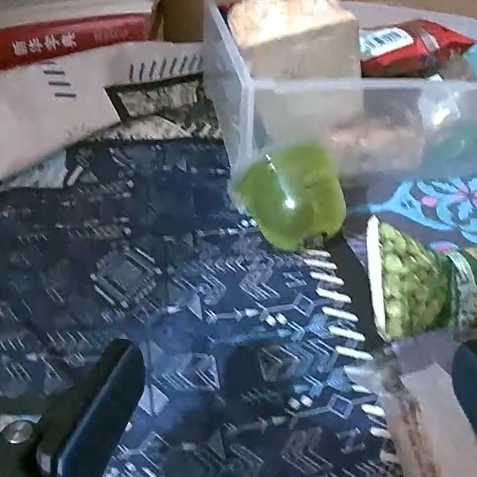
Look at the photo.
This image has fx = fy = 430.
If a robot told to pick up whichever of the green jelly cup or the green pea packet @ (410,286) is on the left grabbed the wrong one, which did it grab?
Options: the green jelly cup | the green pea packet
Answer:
the green pea packet
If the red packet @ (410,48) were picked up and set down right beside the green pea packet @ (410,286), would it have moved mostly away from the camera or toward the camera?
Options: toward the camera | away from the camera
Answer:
toward the camera
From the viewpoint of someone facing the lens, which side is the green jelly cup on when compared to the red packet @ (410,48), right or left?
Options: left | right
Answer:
right
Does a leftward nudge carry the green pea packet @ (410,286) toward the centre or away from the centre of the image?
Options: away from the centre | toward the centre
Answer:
toward the centre
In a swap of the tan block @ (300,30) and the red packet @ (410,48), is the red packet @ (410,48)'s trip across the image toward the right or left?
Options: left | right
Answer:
left
